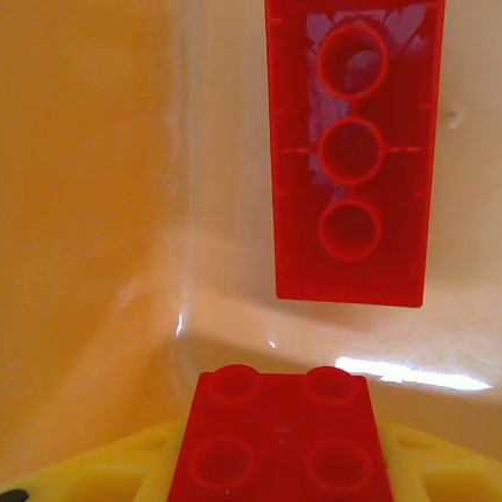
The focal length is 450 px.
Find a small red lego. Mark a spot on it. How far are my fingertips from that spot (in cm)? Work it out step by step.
Where the fingertips would meet: at (279, 444), depth ≈ 9.4 cm
Small red lego: at (280, 470), depth ≈ 6.8 cm
Ahead = object depth - fingertip depth = 6.8 - 9.4 = -2.6 cm
Right of the fingertips ≈ 0.0 cm
Down from the fingertips ≈ -0.6 cm
Distance = √(ahead² + right² + down²) = √((-2.6)² + 0.0² + (-0.6)²) = 2.7 cm
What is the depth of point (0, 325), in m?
0.084
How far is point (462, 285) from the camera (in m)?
0.113
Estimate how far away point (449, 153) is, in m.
0.103
